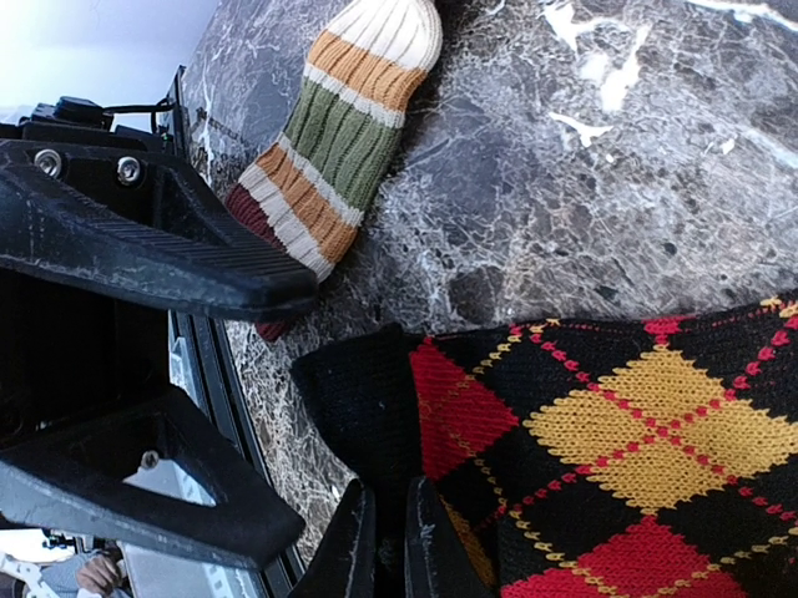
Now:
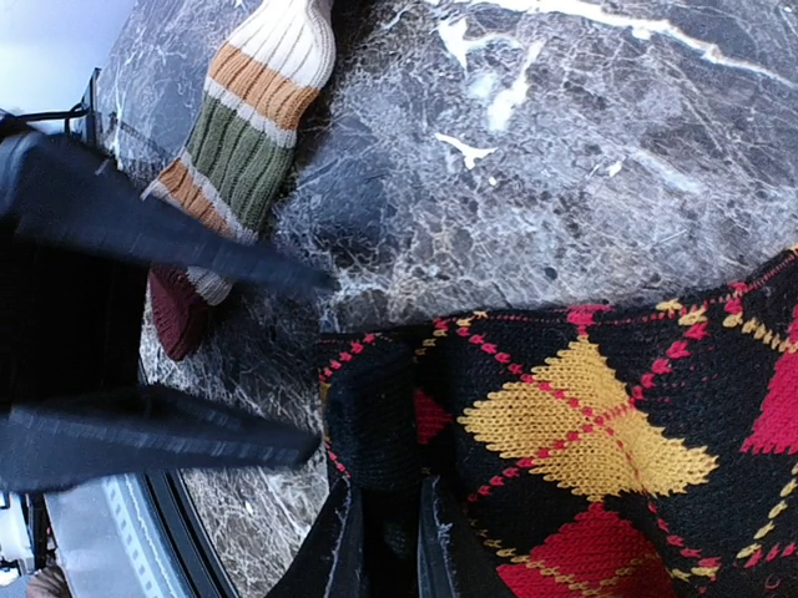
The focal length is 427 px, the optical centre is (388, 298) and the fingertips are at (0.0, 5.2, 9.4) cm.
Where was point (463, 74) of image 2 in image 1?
[573, 56]
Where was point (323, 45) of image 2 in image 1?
[431, 28]
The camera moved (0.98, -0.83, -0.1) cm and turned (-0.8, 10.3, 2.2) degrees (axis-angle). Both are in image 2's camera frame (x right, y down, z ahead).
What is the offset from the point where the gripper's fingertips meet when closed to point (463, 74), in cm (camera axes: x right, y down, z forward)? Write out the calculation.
Match in image 1: (573, 56)
Lens distortion: too large to triangulate
Depth ≈ 10.1 cm
Right of the camera ≈ 2.0 cm
Down from the camera ≈ -5.9 cm
Offset = (right, down, depth) - fingertips = (2.0, -5.9, 10.1) - (0.0, 5.2, 9.4) = (2.0, -11.1, 0.7) cm
Is that point where the fingertips would close? no
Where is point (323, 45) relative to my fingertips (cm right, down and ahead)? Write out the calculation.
Match in image 1: (431, 28)
Lens distortion: too large to triangulate
Depth ≈ 11.8 cm
Right of the camera ≈ -2.1 cm
Down from the camera ≈ -8.0 cm
Offset = (right, down, depth) - fingertips = (-2.1, -8.0, 11.8) - (0.0, 5.2, 9.4) = (-2.1, -13.2, 2.4) cm
Is that point where the fingertips would close? no
